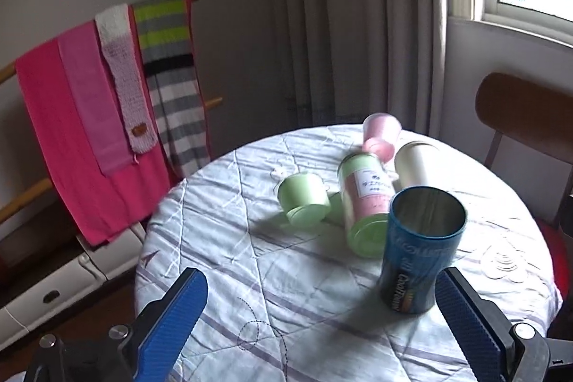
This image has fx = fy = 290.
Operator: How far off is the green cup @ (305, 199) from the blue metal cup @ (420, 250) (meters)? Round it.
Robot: 0.17 meters
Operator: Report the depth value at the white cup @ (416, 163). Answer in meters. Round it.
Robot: 0.36 meters
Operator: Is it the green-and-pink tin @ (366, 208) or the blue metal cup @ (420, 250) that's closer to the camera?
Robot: The blue metal cup
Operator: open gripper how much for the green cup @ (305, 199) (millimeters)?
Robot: 57 millimeters
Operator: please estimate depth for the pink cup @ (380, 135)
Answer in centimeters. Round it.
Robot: 44 centimeters
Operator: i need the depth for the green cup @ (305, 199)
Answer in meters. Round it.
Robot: 0.34 meters
